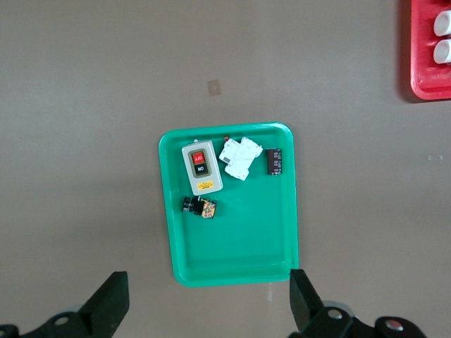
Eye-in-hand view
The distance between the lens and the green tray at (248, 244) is 59.0cm.
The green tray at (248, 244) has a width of 26.4cm.
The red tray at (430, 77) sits 53.5cm from the camera.
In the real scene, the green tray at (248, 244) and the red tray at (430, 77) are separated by 49.8cm, point to point.
